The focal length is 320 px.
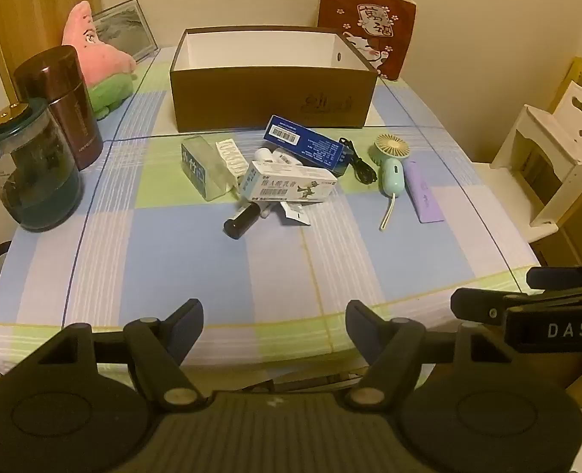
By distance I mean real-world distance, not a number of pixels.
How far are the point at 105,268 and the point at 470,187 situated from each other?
0.585 meters

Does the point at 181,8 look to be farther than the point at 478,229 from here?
Yes

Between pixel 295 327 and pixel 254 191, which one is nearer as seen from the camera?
pixel 295 327

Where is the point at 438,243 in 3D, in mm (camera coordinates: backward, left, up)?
(-416, -208, -11)

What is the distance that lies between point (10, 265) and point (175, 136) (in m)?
0.348

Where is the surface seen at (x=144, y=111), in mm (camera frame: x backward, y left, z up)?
(-551, 288, 247)

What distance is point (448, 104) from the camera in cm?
111.3

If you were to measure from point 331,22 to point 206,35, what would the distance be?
12.00 inches

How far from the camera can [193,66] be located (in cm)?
63.8

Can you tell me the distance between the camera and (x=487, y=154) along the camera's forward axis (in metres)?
1.382

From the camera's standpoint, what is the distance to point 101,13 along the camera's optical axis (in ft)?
1.729

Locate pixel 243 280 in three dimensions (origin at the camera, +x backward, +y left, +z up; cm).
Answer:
(-35.4, 5.3, -4.9)

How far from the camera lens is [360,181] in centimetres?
47.7

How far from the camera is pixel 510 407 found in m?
0.049

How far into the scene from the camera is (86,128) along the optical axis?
41.0 cm

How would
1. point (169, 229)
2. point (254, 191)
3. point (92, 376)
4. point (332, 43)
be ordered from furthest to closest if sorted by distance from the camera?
point (332, 43)
point (169, 229)
point (254, 191)
point (92, 376)

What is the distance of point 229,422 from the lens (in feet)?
0.174

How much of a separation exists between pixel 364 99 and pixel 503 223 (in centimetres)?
32.6

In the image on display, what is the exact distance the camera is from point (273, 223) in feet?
1.341

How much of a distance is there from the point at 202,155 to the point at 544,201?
1885 mm

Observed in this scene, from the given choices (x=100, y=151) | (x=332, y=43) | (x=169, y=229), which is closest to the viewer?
(x=169, y=229)

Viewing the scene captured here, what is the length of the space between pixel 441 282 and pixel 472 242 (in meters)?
0.104

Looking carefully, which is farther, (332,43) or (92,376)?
(332,43)
